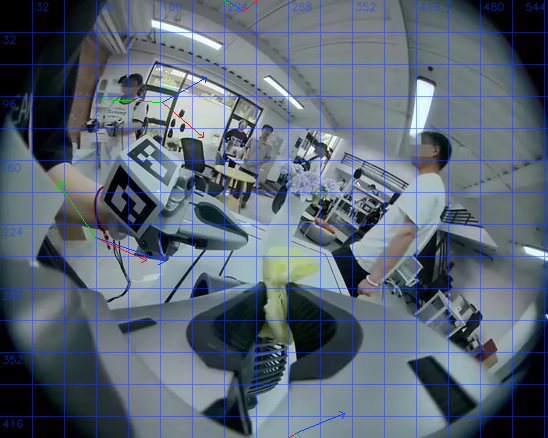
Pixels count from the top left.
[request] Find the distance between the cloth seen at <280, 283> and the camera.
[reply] 95 mm
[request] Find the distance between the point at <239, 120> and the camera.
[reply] 3403 mm
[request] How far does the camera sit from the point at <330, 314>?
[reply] 61 mm
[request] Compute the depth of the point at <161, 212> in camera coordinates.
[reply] 113 mm
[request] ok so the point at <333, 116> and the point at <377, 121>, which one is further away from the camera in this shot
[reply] the point at <333, 116>
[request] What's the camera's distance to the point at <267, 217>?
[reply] 2691 mm
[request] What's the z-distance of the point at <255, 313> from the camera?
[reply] 85 mm
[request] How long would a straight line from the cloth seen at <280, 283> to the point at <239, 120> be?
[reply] 4765 mm
